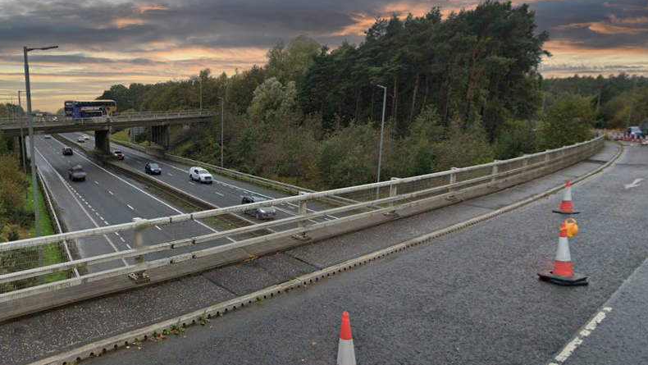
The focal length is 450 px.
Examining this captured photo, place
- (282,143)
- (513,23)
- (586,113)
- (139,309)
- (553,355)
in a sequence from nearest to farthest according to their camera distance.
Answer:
1. (553,355)
2. (139,309)
3. (586,113)
4. (513,23)
5. (282,143)

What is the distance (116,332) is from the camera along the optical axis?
492 centimetres

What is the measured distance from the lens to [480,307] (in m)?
5.91

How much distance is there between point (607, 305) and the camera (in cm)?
592

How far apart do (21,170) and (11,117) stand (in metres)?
6.66

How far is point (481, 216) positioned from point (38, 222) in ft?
76.6

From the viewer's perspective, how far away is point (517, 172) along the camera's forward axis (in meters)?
17.1

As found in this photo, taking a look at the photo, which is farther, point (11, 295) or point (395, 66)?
point (395, 66)

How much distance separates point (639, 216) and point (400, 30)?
56.9m

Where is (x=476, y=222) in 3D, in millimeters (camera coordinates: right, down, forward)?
(3660, 967, 10602)

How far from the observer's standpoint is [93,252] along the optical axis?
2637cm

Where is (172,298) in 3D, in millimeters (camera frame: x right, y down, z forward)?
(-1941, 1499, 5840)

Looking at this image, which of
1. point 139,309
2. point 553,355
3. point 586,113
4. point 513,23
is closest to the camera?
point 553,355

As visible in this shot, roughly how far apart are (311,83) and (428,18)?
20376 millimetres

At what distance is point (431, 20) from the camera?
64.3 metres

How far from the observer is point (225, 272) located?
6.82 metres

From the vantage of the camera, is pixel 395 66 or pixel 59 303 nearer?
pixel 59 303

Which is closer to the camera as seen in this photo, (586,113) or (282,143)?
(586,113)

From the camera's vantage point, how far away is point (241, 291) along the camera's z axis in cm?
614

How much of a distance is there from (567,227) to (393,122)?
2177 inches

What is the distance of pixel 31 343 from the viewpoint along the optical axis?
4.64 m

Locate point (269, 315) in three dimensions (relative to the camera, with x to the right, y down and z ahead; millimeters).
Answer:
(-672, 1664, 5581)

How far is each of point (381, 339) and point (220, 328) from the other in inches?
73.6
